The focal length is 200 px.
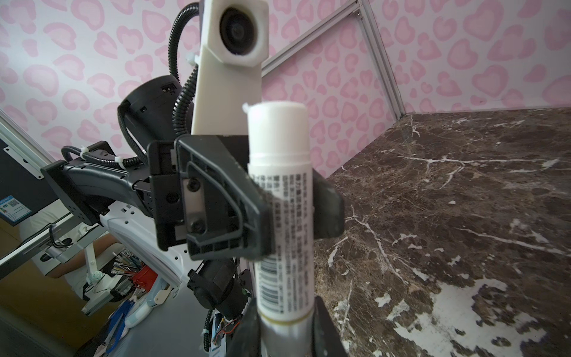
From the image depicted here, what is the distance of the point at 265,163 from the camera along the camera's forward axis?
0.069 metres

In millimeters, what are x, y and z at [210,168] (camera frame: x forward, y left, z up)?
(92, 33, 4)

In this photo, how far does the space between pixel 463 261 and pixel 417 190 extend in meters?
0.174

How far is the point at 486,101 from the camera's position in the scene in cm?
52.3

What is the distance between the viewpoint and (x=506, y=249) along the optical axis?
26.9 cm

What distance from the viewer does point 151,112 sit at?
17.2cm

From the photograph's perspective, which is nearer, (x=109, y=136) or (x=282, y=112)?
(x=282, y=112)

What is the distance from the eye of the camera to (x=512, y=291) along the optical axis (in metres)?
0.235

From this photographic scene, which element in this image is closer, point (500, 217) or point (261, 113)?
point (261, 113)

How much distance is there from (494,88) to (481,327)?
541 millimetres

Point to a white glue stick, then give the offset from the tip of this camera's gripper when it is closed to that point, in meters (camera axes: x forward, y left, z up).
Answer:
[287, 185], offset (-0.026, -0.002, 0.048)

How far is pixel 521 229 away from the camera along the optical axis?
0.905 feet

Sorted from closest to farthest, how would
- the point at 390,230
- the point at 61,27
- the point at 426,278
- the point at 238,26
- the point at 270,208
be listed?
the point at 270,208, the point at 238,26, the point at 426,278, the point at 390,230, the point at 61,27

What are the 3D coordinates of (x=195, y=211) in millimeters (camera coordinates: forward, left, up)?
(112, 50, -17)

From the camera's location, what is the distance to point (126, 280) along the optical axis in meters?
1.010

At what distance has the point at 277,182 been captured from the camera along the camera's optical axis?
0.222 feet

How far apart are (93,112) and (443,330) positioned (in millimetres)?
876

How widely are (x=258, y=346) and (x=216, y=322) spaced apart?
48.3cm
